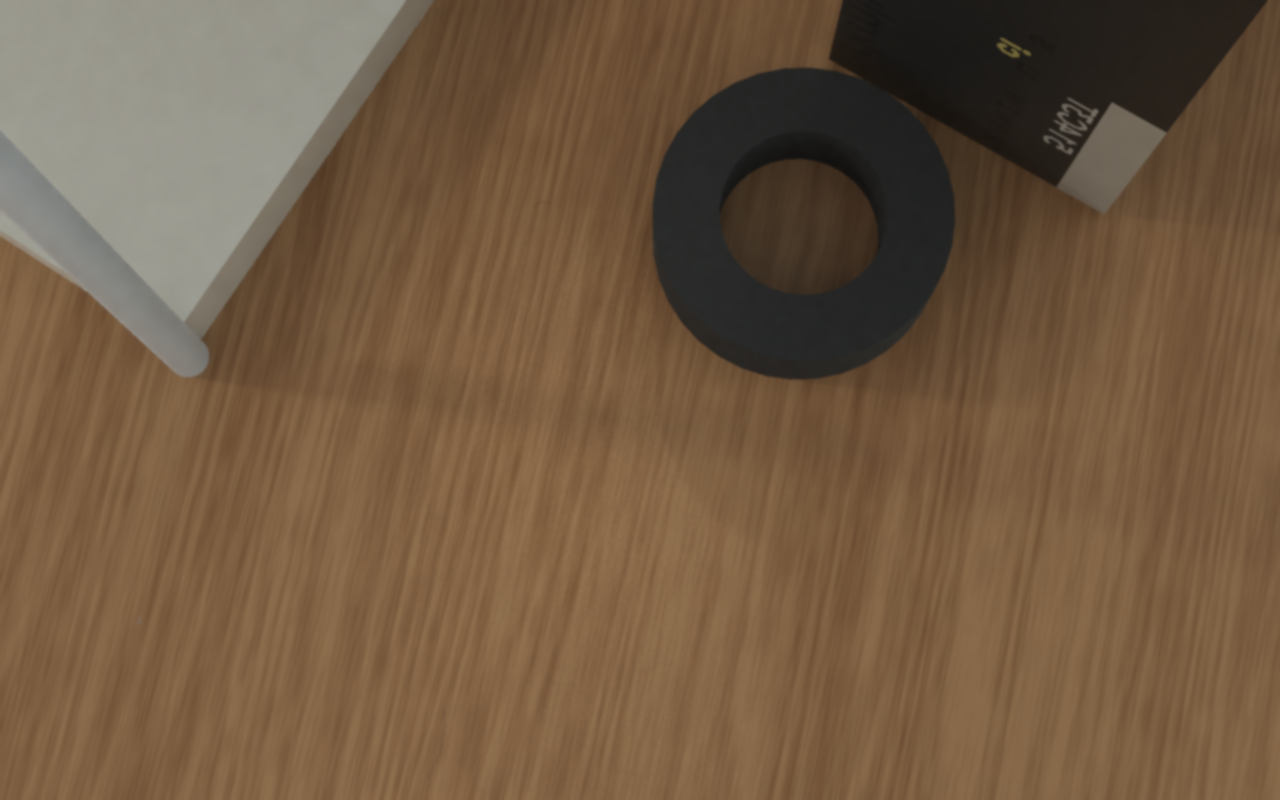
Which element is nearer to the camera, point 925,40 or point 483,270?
point 925,40

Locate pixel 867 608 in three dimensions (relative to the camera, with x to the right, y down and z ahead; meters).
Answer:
(0.044, 0.040, 0.440)

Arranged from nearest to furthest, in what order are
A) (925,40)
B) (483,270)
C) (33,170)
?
(33,170) → (925,40) → (483,270)

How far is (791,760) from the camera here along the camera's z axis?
435 mm

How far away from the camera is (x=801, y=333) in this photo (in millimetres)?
430

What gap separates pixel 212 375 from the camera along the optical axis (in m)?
0.449

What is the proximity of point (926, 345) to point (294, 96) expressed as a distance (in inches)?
5.20

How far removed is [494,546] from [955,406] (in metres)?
0.094

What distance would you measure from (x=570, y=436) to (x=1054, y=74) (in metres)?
0.116

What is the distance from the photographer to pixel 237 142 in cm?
44.0

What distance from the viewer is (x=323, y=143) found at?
0.449 meters

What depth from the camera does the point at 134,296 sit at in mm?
387

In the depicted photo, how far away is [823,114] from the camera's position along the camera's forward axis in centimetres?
43.8

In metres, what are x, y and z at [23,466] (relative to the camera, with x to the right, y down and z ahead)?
(-0.120, 0.013, 0.445)

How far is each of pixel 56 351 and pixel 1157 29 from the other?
220 mm

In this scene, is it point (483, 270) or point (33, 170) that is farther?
point (483, 270)

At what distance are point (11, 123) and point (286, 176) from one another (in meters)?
0.054

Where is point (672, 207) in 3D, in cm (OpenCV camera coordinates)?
(0.6, -3.7, 43.4)

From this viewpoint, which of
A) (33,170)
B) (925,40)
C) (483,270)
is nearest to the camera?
(33,170)

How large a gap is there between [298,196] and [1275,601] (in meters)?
0.206

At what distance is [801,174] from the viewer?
1.493ft

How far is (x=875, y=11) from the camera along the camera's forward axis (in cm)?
42.1
